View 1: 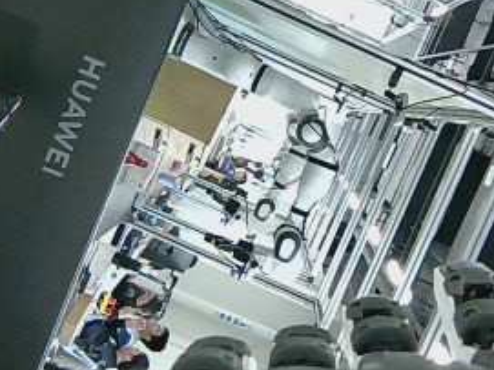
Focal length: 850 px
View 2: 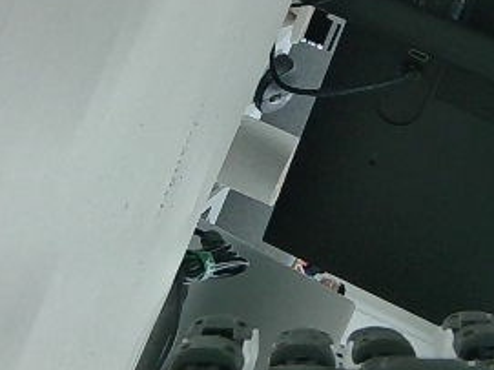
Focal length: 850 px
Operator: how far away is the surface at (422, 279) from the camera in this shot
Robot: 78.8 cm
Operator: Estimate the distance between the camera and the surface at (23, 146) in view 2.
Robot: 23.8 cm
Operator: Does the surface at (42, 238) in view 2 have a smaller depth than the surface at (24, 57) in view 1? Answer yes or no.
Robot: yes
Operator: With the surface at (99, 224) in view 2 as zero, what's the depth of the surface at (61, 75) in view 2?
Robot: -11.0 cm
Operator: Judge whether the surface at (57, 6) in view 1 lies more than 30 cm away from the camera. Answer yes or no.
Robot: yes
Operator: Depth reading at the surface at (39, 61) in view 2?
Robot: 22.2 cm
